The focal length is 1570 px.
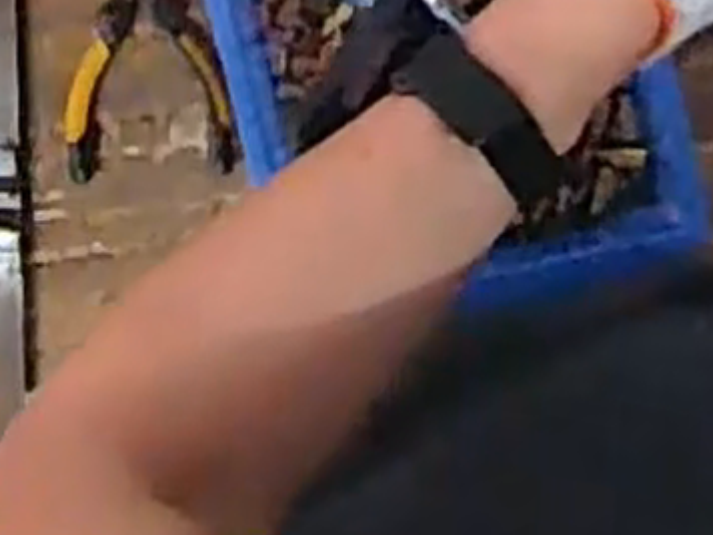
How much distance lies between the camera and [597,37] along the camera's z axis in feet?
1.752

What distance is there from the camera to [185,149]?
0.847 metres

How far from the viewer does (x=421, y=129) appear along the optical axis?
51.3 centimetres

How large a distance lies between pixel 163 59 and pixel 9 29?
0.084 m

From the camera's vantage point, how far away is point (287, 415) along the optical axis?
1.681 ft

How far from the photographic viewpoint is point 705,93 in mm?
816

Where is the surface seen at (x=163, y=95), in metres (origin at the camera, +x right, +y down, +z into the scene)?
(-0.105, -0.093, 0.841)

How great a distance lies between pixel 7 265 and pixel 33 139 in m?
0.070

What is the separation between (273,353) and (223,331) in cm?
1.9

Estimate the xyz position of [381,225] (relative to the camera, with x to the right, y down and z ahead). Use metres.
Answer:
(0.008, -0.014, 0.510)

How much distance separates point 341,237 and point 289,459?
0.077 meters

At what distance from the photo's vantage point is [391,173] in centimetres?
51.0

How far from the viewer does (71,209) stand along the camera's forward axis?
85.0 cm

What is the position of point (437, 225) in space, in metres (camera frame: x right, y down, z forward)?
(0.027, -0.014, 0.521)

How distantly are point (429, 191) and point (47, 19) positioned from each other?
380 millimetres

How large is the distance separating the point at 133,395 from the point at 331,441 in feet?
0.291

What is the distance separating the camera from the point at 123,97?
840 millimetres

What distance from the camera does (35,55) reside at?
83.0cm
